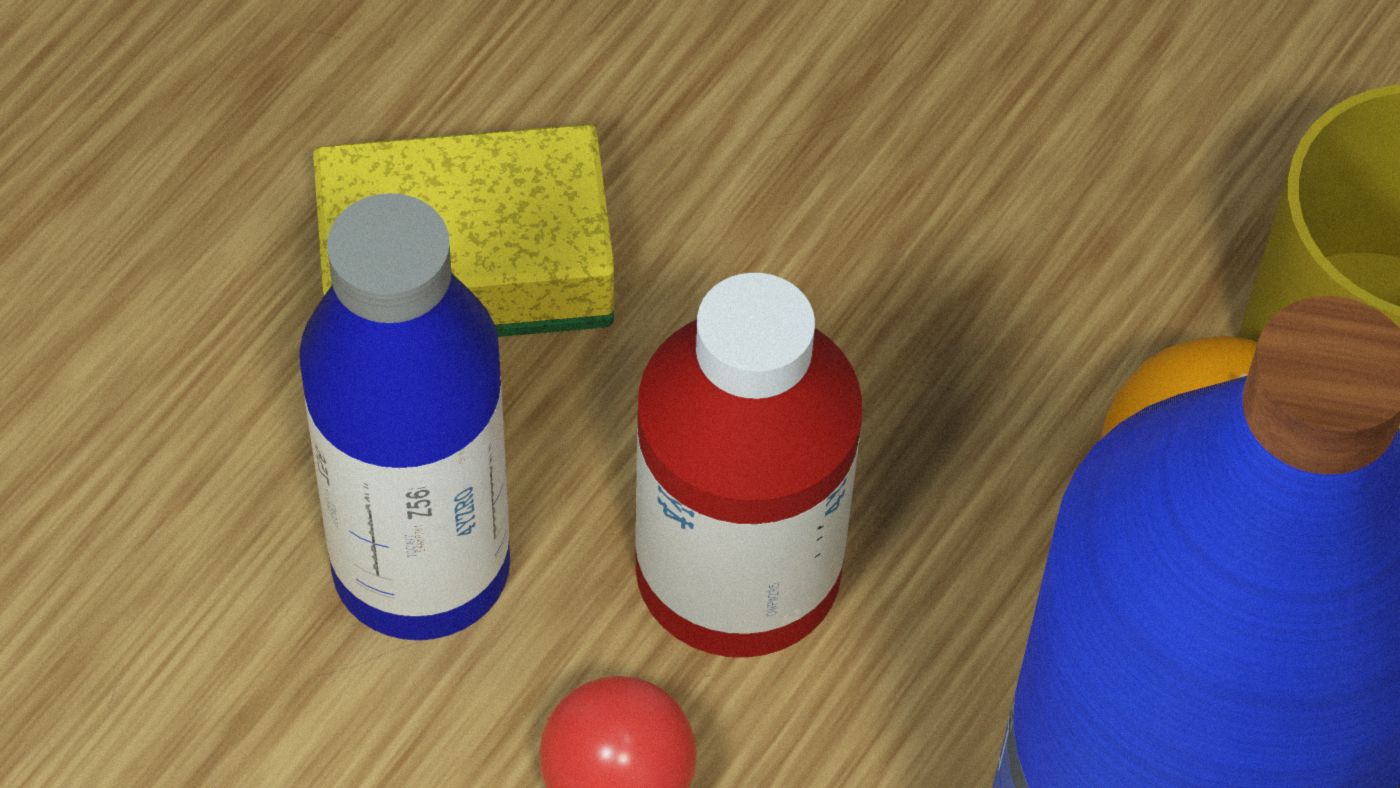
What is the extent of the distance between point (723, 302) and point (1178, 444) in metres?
0.207

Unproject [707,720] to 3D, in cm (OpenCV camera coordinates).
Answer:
(0.2, 9.2, 90.8)

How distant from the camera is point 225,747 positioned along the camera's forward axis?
2.951 ft

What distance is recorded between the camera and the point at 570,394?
96.3 centimetres

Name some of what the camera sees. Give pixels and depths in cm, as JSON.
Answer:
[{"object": "bottle", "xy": [406, 425], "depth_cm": 82.1}, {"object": "ball", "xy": [618, 738], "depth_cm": 85.7}]

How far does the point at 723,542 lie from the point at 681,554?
0.020 meters

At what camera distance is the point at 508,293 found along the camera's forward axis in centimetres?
95.3

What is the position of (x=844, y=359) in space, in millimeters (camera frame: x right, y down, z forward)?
(39, -9, 862)

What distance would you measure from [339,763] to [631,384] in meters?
0.148

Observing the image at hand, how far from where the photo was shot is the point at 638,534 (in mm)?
904

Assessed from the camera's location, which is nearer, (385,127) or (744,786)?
(744,786)

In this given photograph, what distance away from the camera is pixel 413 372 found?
2.664ft

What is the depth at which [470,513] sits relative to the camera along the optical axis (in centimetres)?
87.0

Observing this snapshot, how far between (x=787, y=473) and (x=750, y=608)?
66 mm

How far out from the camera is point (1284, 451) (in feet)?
1.999

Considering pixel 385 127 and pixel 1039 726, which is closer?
pixel 1039 726

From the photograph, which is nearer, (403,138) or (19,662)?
(19,662)

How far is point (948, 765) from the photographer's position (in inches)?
35.51
